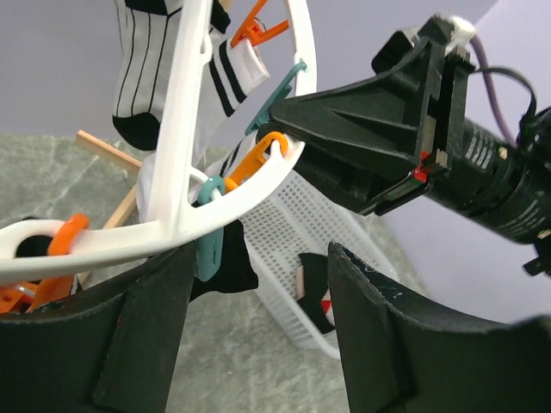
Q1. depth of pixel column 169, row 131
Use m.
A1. I'd say 0.127 metres.

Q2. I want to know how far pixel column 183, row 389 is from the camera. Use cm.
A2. Close to 44.1 centimetres.

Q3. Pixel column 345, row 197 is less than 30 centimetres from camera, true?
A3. Yes.

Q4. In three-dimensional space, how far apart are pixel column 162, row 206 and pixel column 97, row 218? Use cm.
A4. I get 45.9 centimetres.

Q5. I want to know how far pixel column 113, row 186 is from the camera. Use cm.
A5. I'd say 56.1 centimetres.

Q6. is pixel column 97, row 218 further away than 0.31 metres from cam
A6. Yes.

